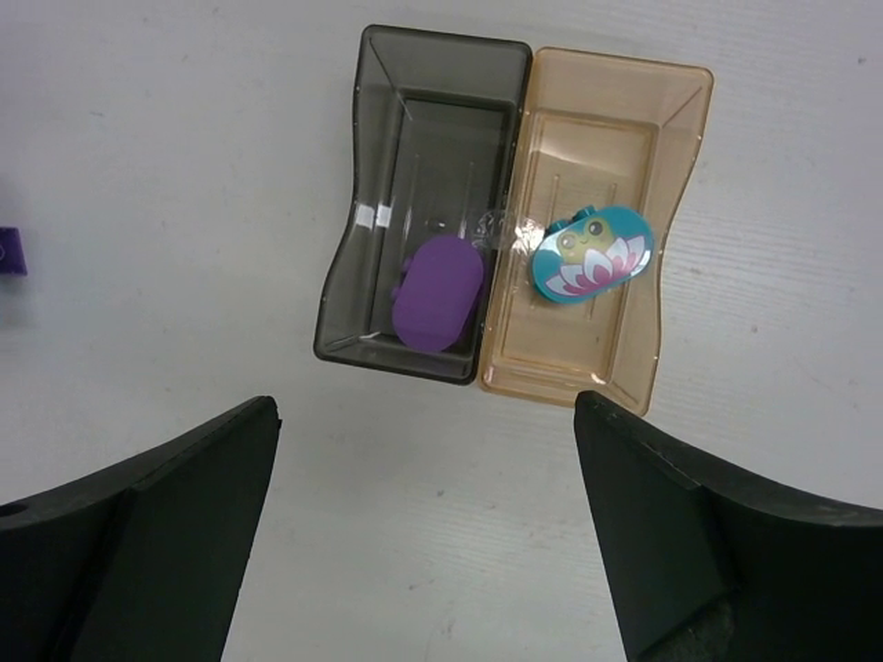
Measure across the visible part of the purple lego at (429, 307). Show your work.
Physical size ≈ 6.2 cm
Edge pixels: (412, 348), (460, 239)
Size in the image = sqrt((460 - 412)^2 + (348 - 239)^2) = 119 px
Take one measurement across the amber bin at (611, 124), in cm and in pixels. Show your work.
Physical size ≈ 17.9 cm
Edge pixels: (562, 405), (625, 59)
Size in the image = sqrt((625 - 562)^2 + (405 - 59)^2) = 352 px
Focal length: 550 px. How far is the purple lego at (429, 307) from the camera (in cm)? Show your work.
Distance from the camera = focal length * physical size / size in the image = 550 * 6.2 / 119 = 28.7 cm
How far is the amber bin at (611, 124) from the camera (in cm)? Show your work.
Distance from the camera = focal length * physical size / size in the image = 550 * 17.9 / 352 = 28.0 cm
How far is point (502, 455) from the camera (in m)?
0.321
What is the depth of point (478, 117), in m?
0.309
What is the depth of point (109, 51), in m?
0.328
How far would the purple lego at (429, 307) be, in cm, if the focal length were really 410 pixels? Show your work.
Distance from the camera = focal length * physical size / size in the image = 410 * 6.2 / 119 = 21.4 cm
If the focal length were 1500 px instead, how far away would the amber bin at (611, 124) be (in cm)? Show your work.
Distance from the camera = focal length * physical size / size in the image = 1500 * 17.9 / 352 = 76.3 cm
